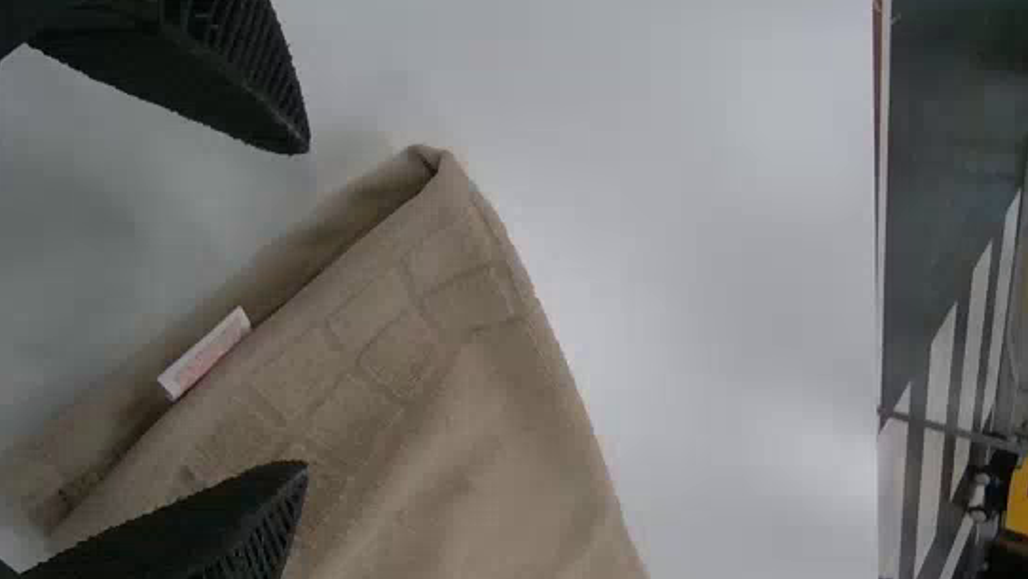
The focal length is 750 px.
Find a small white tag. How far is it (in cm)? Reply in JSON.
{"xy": [205, 354], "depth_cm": 21.5}
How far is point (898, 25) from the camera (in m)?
3.082
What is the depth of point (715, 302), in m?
0.455
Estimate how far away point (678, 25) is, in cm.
36.5
